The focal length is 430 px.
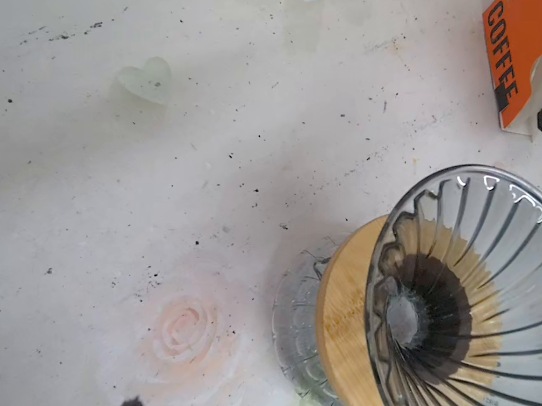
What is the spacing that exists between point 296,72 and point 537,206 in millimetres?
224

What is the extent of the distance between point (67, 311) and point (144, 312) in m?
0.039

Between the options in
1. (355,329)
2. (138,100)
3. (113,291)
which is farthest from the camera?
(138,100)

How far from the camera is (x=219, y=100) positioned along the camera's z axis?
12.72 inches

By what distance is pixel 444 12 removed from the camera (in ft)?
1.291

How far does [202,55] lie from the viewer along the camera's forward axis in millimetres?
329

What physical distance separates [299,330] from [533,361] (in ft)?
0.512

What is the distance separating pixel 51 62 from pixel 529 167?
0.394 m

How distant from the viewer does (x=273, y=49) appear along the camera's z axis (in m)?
0.342

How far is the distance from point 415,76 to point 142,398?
307 millimetres

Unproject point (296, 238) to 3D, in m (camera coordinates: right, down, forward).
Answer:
(0.020, 0.023, 0.310)

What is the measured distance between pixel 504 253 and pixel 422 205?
5.8 cm

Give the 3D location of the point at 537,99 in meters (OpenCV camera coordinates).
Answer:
(0.236, -0.086, 0.336)

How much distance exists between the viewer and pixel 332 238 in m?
0.316

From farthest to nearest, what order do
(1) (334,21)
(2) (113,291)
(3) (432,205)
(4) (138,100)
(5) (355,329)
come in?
(1) (334,21) > (4) (138,100) > (2) (113,291) > (5) (355,329) > (3) (432,205)

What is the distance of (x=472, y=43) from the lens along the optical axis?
392 mm

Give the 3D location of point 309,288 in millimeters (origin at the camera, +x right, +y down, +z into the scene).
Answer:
(29, 55, 304)

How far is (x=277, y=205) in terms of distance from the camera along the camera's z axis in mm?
314

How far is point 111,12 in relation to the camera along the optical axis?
32.2 cm

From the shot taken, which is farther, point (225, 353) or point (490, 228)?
point (225, 353)

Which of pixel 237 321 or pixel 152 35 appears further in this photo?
pixel 152 35

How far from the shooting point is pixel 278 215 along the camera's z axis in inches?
12.27

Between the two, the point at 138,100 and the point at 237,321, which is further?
the point at 138,100
